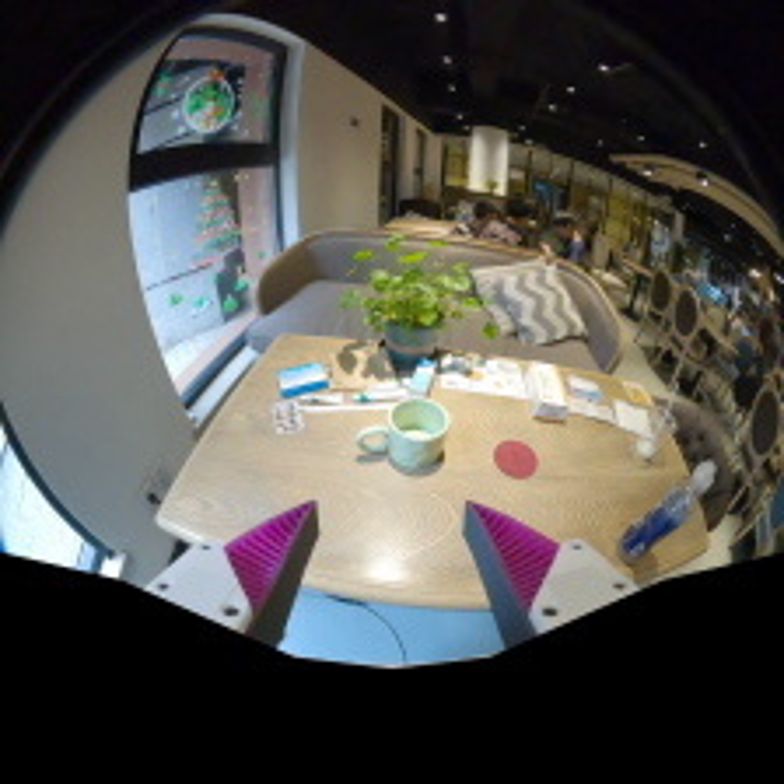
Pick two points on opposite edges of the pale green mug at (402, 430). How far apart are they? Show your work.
Real span ≈ 11.1 cm
Endpoints: (402, 404), (402, 467)
Span in pixels = 467 − 404 = 63 px
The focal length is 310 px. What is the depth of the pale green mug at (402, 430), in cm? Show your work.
Distance = focal length × real span ÷ span in pixels = 310 × 11.1 ÷ 63 = 54.6 cm
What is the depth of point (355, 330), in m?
1.231
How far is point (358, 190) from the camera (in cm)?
251.2
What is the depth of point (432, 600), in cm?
34.0
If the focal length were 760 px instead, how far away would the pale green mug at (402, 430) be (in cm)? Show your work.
Distance = focal length × real span ÷ span in pixels = 760 × 11.1 ÷ 63 = 133.9 cm
